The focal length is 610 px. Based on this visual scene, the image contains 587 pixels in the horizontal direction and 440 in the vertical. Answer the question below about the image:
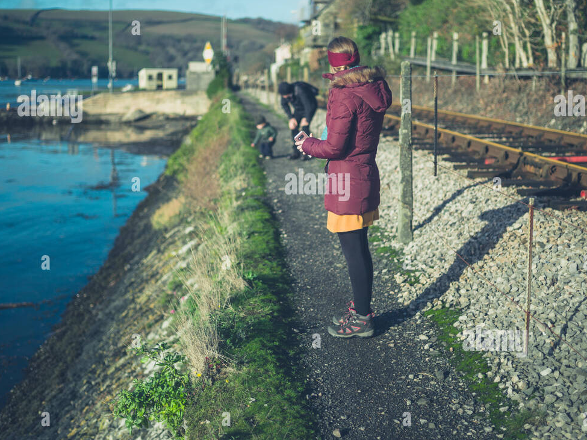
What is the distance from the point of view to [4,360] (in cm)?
1136

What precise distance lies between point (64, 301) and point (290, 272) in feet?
29.4

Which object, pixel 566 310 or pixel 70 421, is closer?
pixel 566 310

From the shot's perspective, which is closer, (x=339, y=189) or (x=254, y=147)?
(x=339, y=189)

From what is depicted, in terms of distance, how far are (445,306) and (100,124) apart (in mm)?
67363

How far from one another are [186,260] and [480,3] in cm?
1728

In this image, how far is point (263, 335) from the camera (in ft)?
18.1

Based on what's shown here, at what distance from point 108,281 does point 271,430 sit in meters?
11.9

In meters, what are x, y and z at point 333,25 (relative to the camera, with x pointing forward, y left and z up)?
(50.07, -3.34, 16.07)

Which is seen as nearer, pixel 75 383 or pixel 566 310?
pixel 566 310

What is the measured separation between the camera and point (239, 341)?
18.0ft

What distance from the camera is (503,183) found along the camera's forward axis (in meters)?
8.43

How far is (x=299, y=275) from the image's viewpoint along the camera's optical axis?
723 cm

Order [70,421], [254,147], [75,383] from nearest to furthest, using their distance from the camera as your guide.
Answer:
[70,421] < [75,383] < [254,147]

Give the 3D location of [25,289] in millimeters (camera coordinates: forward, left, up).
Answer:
(15243, 6566, -1711)

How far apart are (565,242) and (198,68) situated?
6399 cm

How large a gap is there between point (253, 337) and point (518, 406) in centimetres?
236

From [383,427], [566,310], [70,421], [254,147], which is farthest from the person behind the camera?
[254,147]

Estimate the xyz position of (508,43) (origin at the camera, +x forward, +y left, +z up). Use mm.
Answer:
(23332, -8363, 6865)

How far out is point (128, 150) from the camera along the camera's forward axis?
46.5 metres

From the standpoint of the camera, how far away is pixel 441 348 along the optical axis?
201 inches

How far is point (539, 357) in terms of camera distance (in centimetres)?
454

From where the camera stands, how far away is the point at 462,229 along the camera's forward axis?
7391 millimetres
